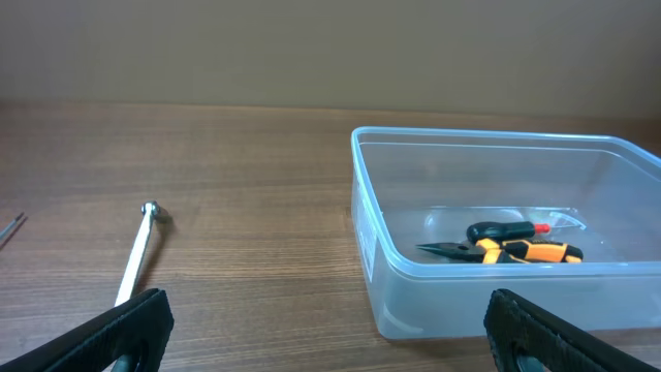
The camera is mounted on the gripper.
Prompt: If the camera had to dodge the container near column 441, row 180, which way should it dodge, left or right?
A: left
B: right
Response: A

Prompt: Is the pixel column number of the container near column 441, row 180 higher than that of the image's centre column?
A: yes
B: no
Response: A

